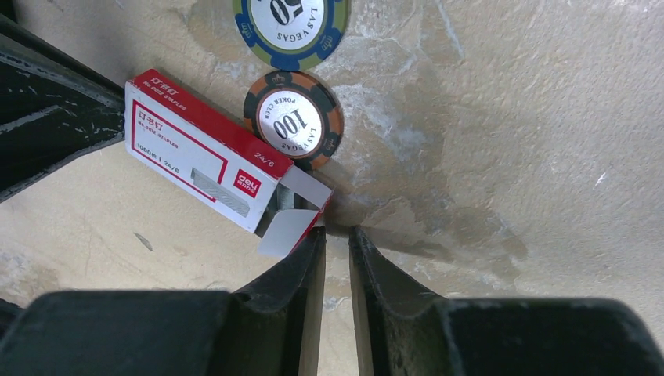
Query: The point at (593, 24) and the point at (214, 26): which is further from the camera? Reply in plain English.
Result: The point at (214, 26), I'd say.
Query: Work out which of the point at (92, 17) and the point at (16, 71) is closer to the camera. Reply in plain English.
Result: That would be the point at (16, 71).
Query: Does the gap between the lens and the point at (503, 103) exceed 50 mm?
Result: yes
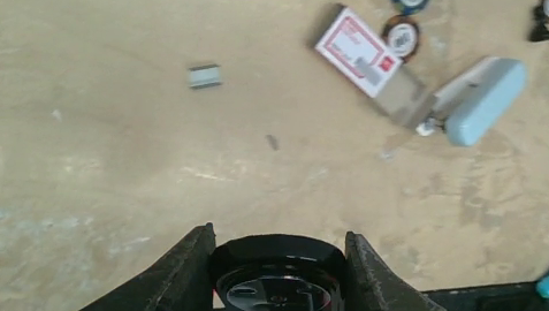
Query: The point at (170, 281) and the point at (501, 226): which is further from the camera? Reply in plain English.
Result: The point at (501, 226), I'd say.
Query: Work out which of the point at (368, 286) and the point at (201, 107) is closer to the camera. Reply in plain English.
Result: That would be the point at (368, 286).
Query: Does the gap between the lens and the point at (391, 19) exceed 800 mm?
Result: no
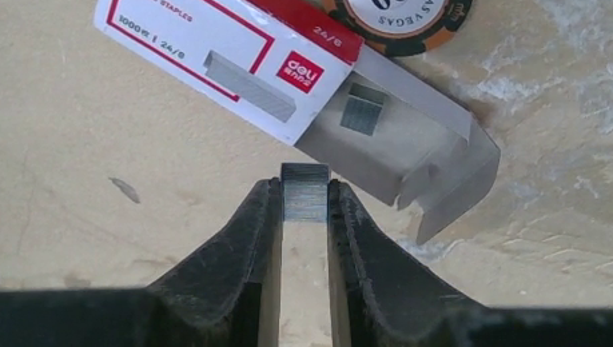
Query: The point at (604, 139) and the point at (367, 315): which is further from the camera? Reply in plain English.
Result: The point at (604, 139), I'd say.
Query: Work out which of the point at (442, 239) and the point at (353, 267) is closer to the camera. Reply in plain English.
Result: That would be the point at (353, 267).
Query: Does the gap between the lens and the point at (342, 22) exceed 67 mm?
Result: yes
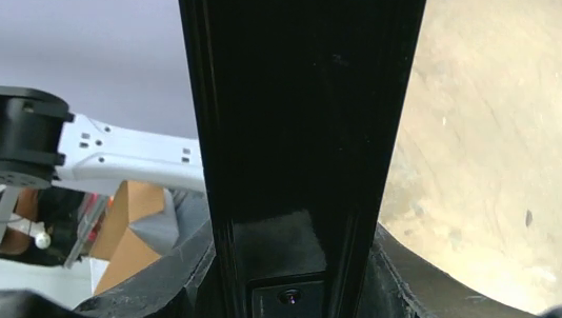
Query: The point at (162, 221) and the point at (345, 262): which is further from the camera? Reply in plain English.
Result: The point at (162, 221), I'd say.
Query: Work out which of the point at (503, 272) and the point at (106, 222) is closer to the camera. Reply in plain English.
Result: That would be the point at (503, 272).
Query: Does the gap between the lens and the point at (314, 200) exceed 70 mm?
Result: yes
